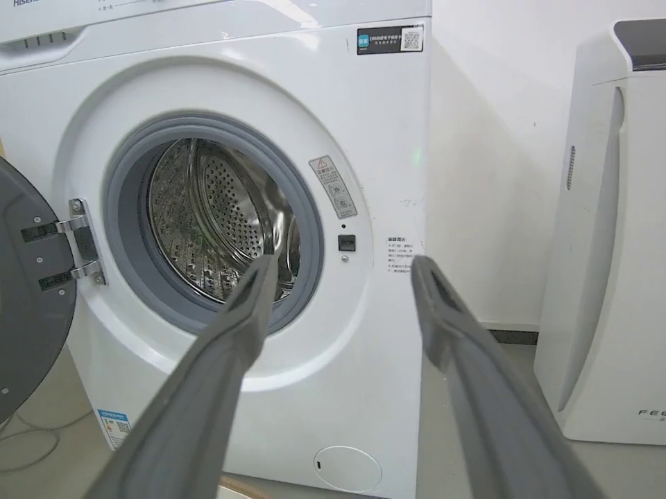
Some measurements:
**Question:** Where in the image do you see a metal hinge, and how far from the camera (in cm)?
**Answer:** x=80, y=249, 51.9 cm

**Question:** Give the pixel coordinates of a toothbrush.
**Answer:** I don't see the toothbrush anywhere in the frame.

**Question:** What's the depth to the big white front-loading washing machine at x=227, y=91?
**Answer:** 40.7 cm

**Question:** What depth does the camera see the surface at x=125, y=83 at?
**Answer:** 43.4 cm

